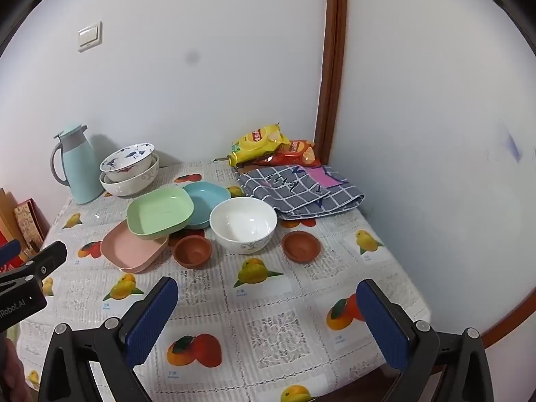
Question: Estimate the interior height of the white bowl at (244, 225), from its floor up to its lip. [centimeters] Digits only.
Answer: 4.8

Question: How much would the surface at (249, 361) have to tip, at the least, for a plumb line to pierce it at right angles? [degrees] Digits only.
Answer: 0

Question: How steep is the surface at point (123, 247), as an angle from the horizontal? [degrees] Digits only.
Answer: 6

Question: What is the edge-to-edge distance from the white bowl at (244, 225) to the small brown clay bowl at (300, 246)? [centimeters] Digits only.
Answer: 1.9

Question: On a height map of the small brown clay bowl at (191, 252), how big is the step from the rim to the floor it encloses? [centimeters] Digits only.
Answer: 2.2

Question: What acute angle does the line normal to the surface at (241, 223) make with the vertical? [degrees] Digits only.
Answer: 36

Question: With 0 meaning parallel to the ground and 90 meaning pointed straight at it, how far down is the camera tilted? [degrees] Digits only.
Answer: 37

